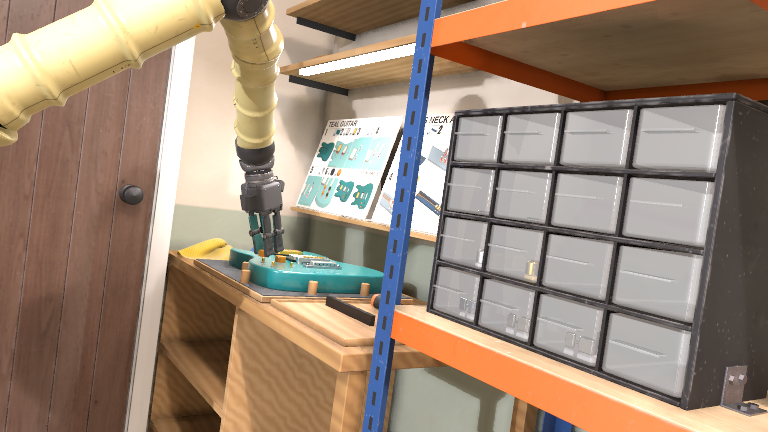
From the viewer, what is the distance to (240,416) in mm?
1372

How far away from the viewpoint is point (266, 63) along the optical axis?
1.034 meters

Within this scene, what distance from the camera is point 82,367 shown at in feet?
5.442

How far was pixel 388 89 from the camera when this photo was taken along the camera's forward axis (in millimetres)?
1786

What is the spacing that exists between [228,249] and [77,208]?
0.417m

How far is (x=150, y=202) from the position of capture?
1714 mm

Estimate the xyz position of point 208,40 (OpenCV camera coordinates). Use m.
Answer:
(-0.540, -0.540, 1.859)

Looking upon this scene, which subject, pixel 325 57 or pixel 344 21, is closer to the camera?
pixel 325 57

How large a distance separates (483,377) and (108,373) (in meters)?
1.349

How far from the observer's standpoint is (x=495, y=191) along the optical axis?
2.639 ft

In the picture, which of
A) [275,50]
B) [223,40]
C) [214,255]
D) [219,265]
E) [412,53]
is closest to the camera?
[275,50]

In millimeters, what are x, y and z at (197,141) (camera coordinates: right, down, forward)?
(-578, -231, 1872)

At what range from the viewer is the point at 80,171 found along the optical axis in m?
1.607

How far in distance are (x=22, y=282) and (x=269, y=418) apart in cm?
74.6

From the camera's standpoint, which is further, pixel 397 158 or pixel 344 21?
pixel 344 21

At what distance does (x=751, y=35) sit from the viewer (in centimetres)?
73.4

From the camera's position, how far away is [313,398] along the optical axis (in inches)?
58.03

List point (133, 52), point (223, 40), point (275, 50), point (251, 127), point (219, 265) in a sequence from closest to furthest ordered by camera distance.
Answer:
1. point (133, 52)
2. point (275, 50)
3. point (251, 127)
4. point (219, 265)
5. point (223, 40)

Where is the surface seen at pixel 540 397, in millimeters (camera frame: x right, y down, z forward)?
(168, 194, 647)

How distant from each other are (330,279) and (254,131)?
36.6 centimetres

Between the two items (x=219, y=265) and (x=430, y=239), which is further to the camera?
(x=219, y=265)

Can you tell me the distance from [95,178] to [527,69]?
1196 millimetres

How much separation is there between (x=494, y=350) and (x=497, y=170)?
0.238 meters
